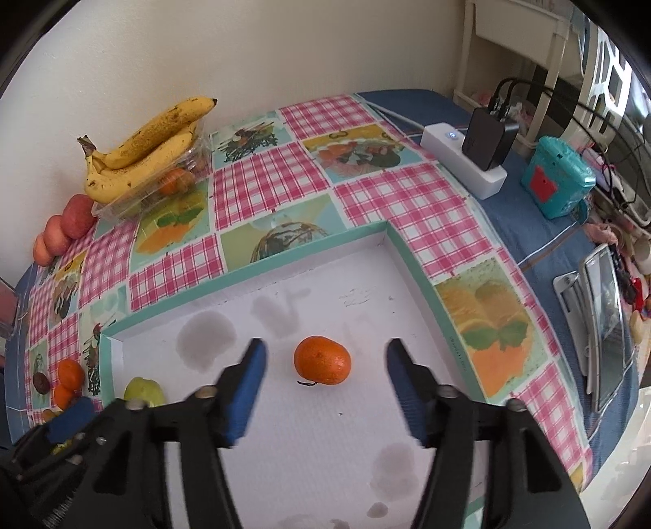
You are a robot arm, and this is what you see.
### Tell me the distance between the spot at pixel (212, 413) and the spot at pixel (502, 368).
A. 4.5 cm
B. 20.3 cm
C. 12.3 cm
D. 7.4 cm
B

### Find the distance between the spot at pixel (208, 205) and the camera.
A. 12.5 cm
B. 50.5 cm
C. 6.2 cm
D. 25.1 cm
D

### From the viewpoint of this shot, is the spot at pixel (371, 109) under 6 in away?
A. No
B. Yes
A

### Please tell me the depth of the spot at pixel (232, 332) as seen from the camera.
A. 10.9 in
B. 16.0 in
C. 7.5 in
C

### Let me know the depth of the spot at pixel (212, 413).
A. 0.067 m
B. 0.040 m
A

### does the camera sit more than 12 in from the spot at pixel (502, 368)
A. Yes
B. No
B

